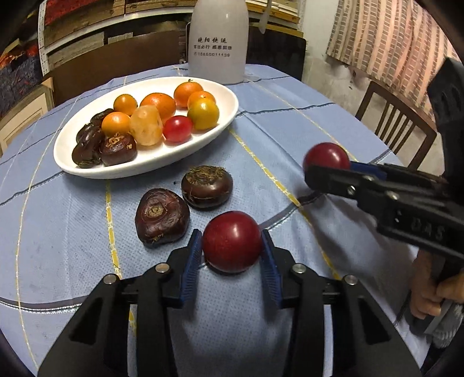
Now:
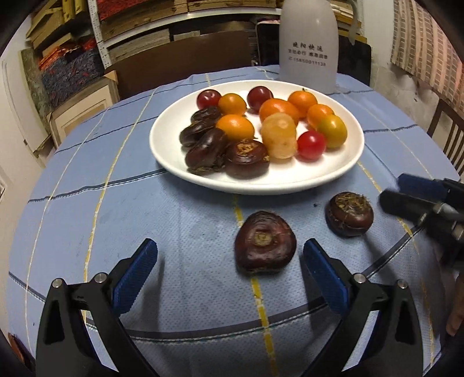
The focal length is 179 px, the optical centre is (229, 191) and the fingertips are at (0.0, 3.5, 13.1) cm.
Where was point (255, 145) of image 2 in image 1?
[123, 136]
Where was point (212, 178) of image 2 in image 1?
[89, 169]
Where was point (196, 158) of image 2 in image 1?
[77, 154]
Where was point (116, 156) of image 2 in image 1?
[38, 162]
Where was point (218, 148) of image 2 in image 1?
[92, 143]
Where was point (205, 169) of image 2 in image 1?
[86, 163]
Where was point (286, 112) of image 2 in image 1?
[159, 104]
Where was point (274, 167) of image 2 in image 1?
[142, 153]
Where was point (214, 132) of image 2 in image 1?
[92, 129]
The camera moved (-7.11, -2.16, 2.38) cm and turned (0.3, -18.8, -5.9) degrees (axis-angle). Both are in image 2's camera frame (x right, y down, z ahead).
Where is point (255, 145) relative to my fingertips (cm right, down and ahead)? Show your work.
In image 1: (123, 136)
Lens distortion: too large to triangulate
Depth by eye ≈ 15.8 cm
Right of the camera ≈ 2.4 cm
Down from the camera ≈ -4.2 cm
From the fingertips = (right, down, depth) − fingertips = (2.4, -4.2, 15.8) − (0.0, 3.5, 13.1) = (2.4, -7.7, 2.7) cm
Between the fingers? no
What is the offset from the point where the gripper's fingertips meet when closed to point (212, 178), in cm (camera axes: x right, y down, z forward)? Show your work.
In image 1: (89, 169)
Lens distortion: too large to triangulate
Depth by eye ≈ 15.9 cm
Right of the camera = (x − centre x) × depth / focal length = (212 − 229) × 15.9 / 179 = -1.5 cm
Down from the camera = (y − centre y) × depth / focal length = (178 − 191) × 15.9 / 179 = -1.2 cm
From the fingertips = (right, down, depth) − fingertips = (-1.5, -1.2, 15.9) − (0.0, 3.5, 13.1) = (-1.5, -4.7, 2.8) cm
Between the fingers? no
